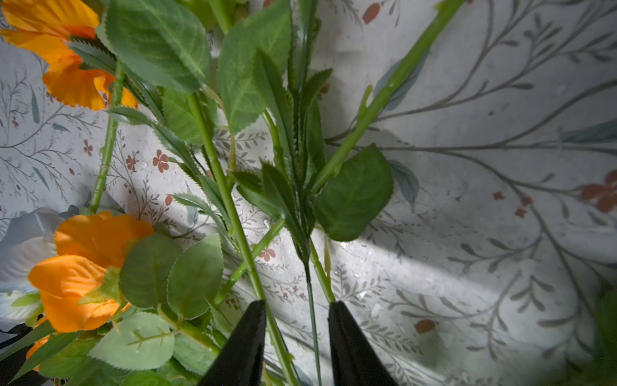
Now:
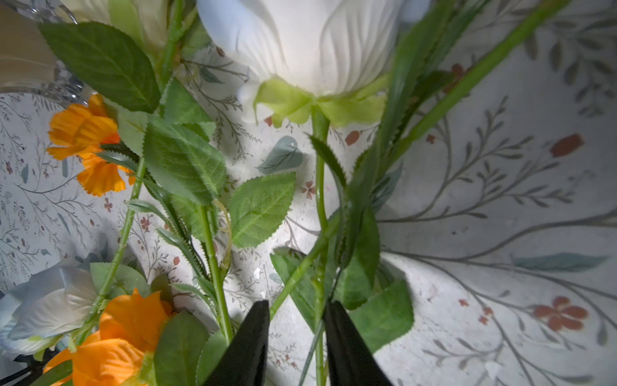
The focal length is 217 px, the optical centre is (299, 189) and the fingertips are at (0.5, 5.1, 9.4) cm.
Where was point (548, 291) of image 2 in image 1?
[601, 166]
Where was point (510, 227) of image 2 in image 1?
[561, 95]
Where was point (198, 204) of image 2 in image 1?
[185, 94]
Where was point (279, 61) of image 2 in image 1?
out of view
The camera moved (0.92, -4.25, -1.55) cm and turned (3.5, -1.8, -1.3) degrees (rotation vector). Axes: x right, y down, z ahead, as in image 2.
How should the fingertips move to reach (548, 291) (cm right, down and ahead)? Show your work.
Same point in image 1: (601, 166)
Lens distortion: small
Corrected for the turn = (601, 166) rotated by (-3.5, 1.8, 1.3) degrees = (621, 186)
Shift in y = 186 - 291 = -105 px
Pixels from centre = 186 - 189 = -3 px
Depth = (focal length * move down - pixels from centre * move ahead) / shift = (217 * (-4.25) - (-3) * (-1.55)) / (-105) = (-922.25 - 4.65) / (-105) = -926.9 / (-105) = 8.8 cm
Right of the camera ~ 10.2 cm
Down from the camera ~ 3.9 cm
Offset = (right, down, depth) - fingertips = (10.2, 3.9, 8.8) - (0.5, 5.1, 9.4) = (9.7, -1.2, -0.6) cm
Between the fingers? no
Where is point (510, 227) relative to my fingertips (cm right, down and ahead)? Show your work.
Same point in image 1: (561, 95)
Lens distortion: small
Corrected for the turn = (561, 95) rotated by (-3.5, 1.8, 1.3) degrees = (574, 113)
Shift in y = 113 - 227 = -114 px
Pixels from centre = 113 - 189 = -76 px
Depth = (focal length * move down - pixels from centre * move ahead) / shift = (217 * (-4.25) - (-76) * (-1.55)) / (-114) = (-922.25 - 117.8) / (-114) = -1040.05 / (-114) = 9.1 cm
Right of the camera = (x - centre x) * depth / focal length = (510 - 299) * 9.1 / 217 = 8.8 cm
Down from the camera = (y - centre y) * depth / focal length = (227 - 189) * 9.1 / 217 = 1.6 cm
Offset = (right, down, depth) - fingertips = (8.8, 1.6, 9.1) - (0.5, 5.1, 9.4) = (8.3, -3.5, -0.3) cm
Between the fingers? no
